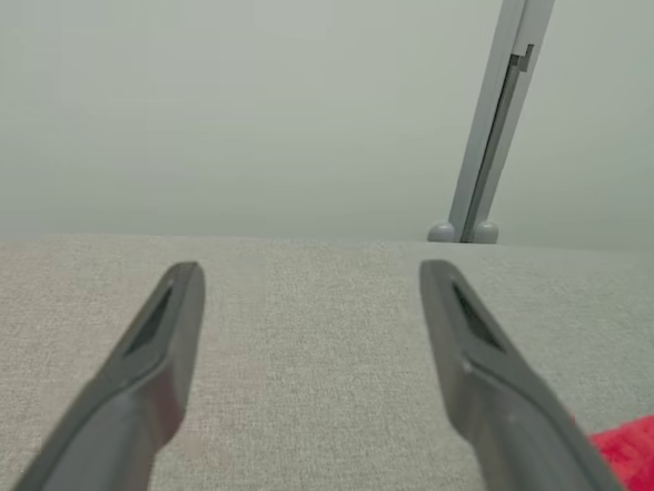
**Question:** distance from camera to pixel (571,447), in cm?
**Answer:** 6.7 cm

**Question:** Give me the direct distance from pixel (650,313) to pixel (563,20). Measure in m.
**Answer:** 0.435 m

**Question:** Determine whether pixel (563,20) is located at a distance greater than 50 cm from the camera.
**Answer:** yes

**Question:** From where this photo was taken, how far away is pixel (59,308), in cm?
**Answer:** 37.7 cm

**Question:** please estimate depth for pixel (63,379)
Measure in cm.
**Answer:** 31.7 cm

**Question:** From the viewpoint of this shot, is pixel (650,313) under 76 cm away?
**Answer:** yes

